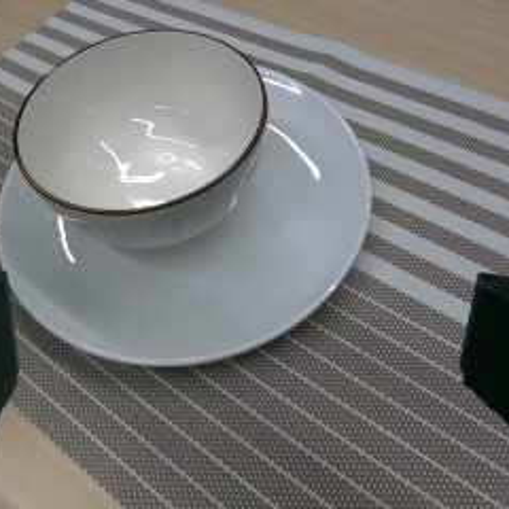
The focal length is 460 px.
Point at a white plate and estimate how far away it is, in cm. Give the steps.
Pixel: (183, 304)
Edges: (21, 300), (365, 168)
Apparent size = √((365 - 21)² + (300 - 168)²) = 368 px
Real size ≈ 18.8 cm
Depth = focal length · real size / apparent size = 460 · 18.8 / 368 = 23.5 cm
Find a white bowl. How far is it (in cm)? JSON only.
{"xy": [185, 92], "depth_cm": 23.0}
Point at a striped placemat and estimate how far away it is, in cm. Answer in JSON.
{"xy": [334, 420], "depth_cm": 19.8}
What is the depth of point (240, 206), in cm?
25.2
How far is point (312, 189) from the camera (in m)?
0.25
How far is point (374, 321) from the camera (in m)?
0.22
